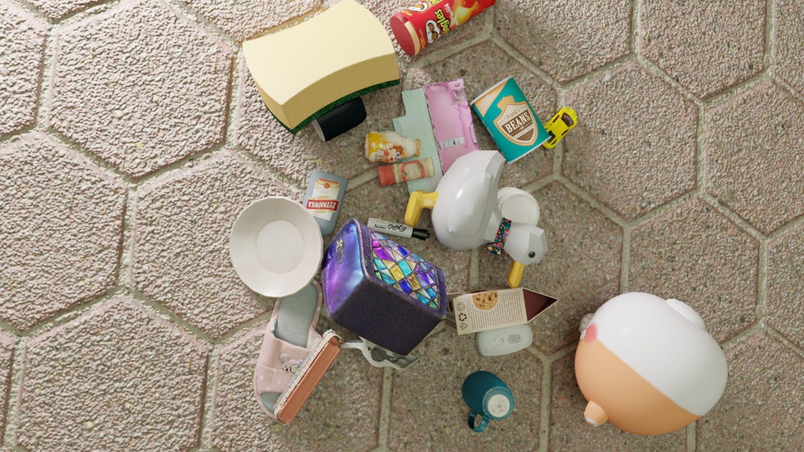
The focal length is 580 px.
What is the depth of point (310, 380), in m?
1.016
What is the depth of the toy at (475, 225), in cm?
108.0
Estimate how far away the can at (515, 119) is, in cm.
114.9
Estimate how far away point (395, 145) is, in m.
1.091
